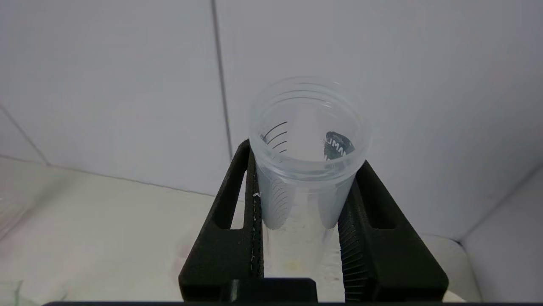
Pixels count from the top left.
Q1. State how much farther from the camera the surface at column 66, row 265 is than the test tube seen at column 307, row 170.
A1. Approx. 314 mm

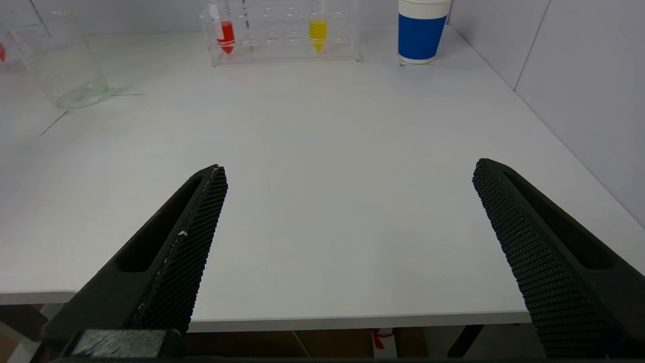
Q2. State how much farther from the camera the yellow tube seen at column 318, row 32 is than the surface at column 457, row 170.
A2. Approx. 183 mm

